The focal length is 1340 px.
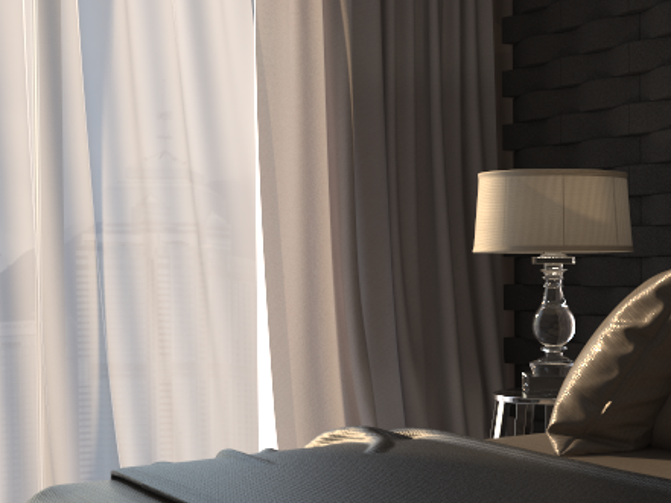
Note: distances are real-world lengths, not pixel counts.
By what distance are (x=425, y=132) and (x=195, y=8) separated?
969 mm

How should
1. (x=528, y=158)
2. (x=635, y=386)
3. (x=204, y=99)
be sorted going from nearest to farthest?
(x=635, y=386), (x=204, y=99), (x=528, y=158)

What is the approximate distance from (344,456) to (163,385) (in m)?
1.99

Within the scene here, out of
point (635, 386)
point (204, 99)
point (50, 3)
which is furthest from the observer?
point (204, 99)

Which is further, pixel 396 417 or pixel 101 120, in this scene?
pixel 396 417

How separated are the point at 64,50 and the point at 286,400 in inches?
52.6

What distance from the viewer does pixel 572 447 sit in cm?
250

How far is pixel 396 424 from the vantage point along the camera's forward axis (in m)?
4.72

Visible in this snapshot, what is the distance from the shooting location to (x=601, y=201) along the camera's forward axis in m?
3.64

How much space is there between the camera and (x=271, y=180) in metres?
4.60

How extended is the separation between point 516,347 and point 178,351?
1.25 m

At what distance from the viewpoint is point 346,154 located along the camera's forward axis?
4656mm

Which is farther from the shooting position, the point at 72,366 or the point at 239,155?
the point at 239,155

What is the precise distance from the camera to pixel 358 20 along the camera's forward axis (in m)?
4.79

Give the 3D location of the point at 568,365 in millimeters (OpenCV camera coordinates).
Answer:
(659, 325, 3763)

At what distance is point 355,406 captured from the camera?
15.4 feet

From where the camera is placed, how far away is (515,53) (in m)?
4.98

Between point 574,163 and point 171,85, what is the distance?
1.37 m

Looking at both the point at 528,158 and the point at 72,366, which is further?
the point at 528,158

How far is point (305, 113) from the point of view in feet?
15.3

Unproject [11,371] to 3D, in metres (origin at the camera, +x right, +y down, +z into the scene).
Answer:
(-0.93, 0.35, 4.14)

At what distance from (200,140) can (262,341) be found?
695 millimetres

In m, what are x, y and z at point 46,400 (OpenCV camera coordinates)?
(-0.84, 0.44, 4.17)
